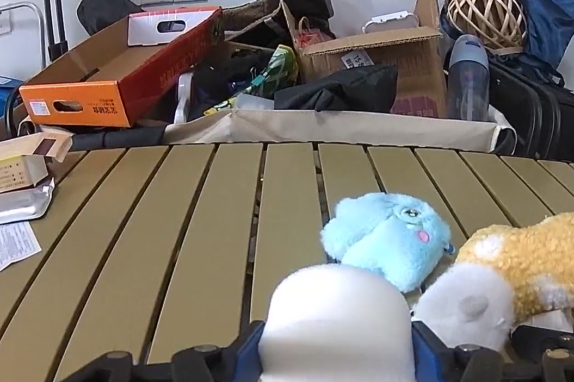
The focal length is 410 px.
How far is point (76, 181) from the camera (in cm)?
38.7
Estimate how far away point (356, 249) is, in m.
0.27
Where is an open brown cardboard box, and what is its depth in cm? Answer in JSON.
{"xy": [414, 64], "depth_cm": 61.0}
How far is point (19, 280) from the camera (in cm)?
25.1
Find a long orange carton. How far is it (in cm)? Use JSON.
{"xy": [123, 80], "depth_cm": 45.0}
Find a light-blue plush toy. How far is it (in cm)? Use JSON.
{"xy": [386, 242], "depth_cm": 26.9}
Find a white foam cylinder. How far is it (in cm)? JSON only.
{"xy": [335, 346], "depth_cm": 12.5}
